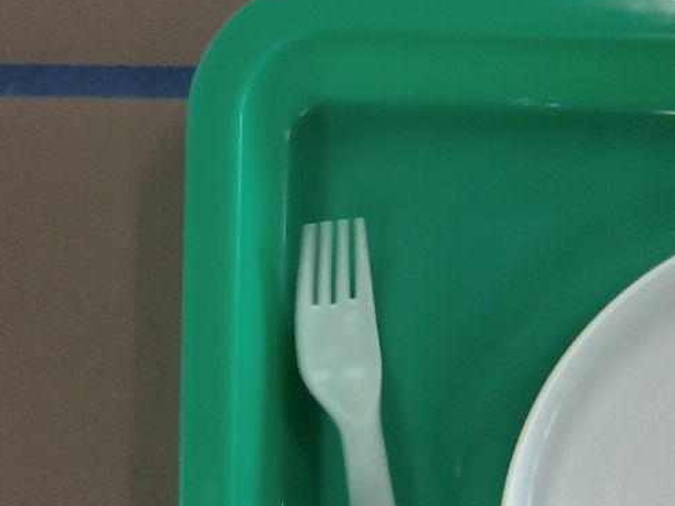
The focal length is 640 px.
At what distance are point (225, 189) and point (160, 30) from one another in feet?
0.250

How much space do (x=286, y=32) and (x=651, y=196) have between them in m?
0.128

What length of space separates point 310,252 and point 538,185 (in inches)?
3.05

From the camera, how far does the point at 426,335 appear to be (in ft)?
0.681

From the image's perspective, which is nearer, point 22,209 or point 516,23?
point 516,23

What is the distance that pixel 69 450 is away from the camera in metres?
0.210

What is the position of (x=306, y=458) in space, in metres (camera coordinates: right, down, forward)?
(-0.010, 0.067, 0.206)

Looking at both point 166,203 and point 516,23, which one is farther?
point 166,203

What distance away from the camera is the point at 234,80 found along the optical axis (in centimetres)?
17.7

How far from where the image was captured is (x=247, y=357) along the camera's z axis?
0.593 ft

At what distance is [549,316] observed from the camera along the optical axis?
0.209 metres

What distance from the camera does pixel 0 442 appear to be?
20.9 cm

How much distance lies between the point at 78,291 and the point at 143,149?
0.053 metres

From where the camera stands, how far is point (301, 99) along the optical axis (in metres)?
0.201

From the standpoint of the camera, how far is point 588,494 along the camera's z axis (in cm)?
20.4

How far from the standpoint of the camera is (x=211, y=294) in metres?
0.176

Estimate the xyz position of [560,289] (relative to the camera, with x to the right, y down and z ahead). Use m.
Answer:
(0.073, 0.012, 0.209)

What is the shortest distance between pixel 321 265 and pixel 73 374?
92mm

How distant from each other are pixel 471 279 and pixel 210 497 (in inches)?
4.10

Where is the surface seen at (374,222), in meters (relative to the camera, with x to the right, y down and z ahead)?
(0.012, -0.010, 0.207)
